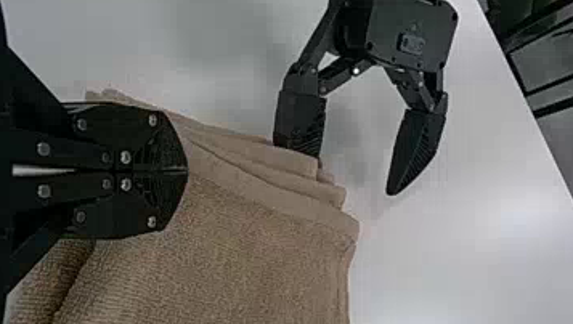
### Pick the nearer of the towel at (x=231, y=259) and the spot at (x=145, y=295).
spot at (x=145, y=295)

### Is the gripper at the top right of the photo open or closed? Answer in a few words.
It is open.

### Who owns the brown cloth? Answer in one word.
Unknown

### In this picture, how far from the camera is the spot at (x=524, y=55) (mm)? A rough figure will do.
2491

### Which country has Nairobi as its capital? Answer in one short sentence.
Nairobi is the capital of Kenya.

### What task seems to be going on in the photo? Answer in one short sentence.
Two robot grippers seem to be folding or handling a piece of brown cloth.

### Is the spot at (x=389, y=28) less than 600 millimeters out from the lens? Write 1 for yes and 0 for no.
1

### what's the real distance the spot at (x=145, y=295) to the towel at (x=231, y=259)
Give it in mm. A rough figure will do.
53

